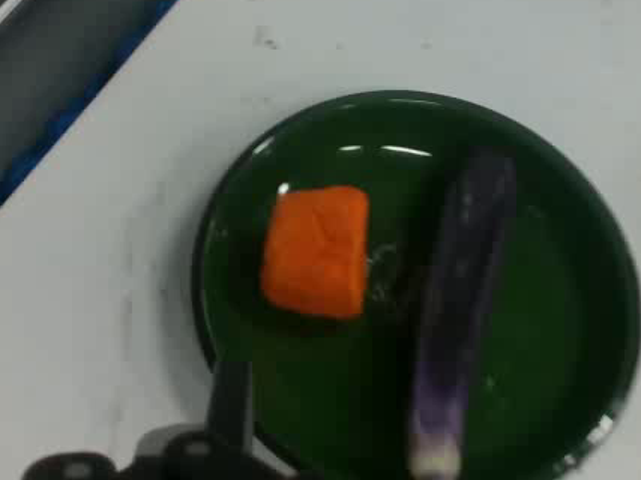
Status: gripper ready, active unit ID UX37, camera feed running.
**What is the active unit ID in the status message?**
The active unit ID is UX37.

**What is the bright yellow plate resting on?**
The plate is dark green; it's on a white surface.

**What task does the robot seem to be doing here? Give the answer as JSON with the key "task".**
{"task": "picking up or placing food items on a plate"}

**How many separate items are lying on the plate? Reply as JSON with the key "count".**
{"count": 2}

**Would a 3 inches slot accommodate the carrot chunk near (318, 249) widthwise? Return a boolean.**
true

